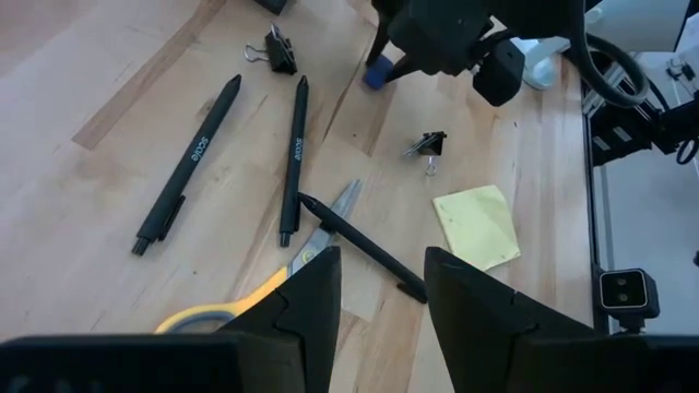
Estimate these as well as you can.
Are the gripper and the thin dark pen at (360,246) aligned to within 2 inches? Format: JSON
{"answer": false}
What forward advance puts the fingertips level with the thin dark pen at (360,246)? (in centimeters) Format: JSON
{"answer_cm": 13.8}
